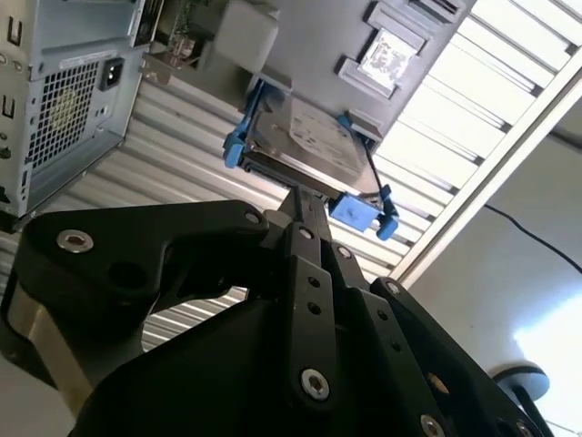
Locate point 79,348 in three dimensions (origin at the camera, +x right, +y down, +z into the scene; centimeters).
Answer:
(-3.8, 2.4, 6.5)

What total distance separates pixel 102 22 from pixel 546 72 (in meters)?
0.370

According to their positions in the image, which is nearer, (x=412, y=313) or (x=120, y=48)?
(x=412, y=313)

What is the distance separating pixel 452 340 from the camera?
3.85 inches

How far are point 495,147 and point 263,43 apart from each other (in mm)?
289

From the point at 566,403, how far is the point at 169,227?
2563mm

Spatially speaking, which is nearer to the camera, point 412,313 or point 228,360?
point 228,360

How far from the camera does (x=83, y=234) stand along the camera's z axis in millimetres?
73

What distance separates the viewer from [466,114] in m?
0.350

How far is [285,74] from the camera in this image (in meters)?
0.323

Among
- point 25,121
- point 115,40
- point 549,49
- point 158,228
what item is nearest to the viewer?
point 158,228

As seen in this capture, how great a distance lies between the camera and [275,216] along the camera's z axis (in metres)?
0.129

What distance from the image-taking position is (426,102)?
0.344 m

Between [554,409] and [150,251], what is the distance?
2577 mm

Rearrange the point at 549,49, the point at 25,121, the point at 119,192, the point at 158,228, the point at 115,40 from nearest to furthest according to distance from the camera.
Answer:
the point at 158,228 → the point at 25,121 → the point at 115,40 → the point at 549,49 → the point at 119,192

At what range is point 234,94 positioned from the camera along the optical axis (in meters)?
0.337

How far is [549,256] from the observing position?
129.2 centimetres

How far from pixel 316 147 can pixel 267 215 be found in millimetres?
135

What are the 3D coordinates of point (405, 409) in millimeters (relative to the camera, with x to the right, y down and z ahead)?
(20, 34, 63)

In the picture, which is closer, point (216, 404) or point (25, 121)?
point (216, 404)

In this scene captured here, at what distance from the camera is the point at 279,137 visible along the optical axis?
0.231 meters

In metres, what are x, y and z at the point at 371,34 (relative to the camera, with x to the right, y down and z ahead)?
(0.069, -0.158, 0.306)

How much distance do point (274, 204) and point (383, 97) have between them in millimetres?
160
